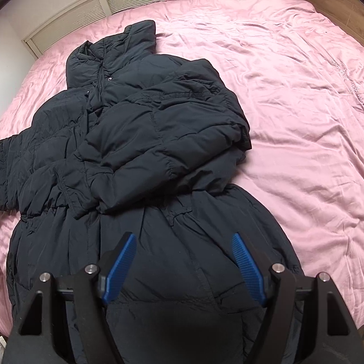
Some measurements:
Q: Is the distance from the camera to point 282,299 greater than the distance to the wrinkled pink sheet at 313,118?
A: no
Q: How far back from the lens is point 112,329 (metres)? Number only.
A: 0.150
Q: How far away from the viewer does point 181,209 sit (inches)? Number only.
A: 9.3
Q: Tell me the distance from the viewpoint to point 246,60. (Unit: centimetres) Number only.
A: 34.9
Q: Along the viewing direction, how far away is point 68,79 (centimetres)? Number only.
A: 35.6
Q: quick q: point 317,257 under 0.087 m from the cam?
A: no
